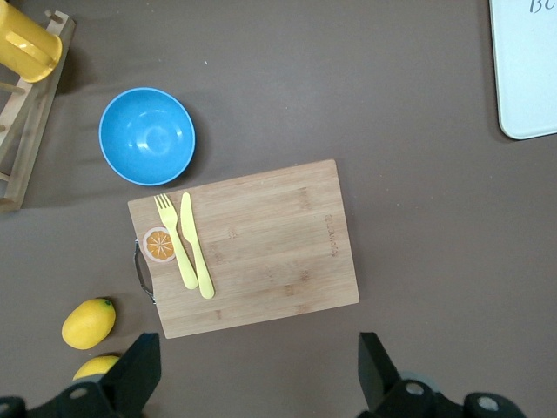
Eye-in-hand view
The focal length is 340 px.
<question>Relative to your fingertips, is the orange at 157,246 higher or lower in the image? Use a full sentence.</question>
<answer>The orange at 157,246 is higher in the image.</answer>
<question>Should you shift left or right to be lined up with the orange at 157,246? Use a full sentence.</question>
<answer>Aligning the TCP with the orange at 157,246 requires a shift to the left.</answer>
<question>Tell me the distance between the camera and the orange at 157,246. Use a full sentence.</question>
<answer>The distance from the camera to the orange at 157,246 is 53.1 cm.</answer>
